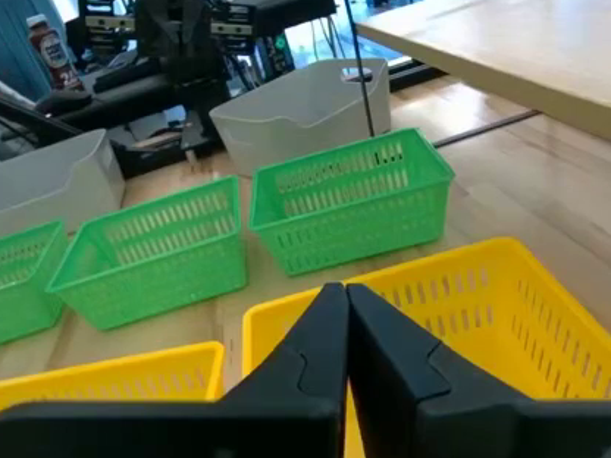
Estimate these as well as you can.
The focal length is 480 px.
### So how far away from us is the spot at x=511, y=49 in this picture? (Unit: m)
0.23m

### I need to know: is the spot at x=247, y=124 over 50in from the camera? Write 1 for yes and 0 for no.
0

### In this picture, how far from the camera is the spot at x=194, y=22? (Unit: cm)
50cm

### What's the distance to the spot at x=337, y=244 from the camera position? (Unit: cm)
36cm

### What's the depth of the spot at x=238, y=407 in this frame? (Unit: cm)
4cm

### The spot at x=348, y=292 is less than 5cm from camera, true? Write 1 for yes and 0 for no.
0

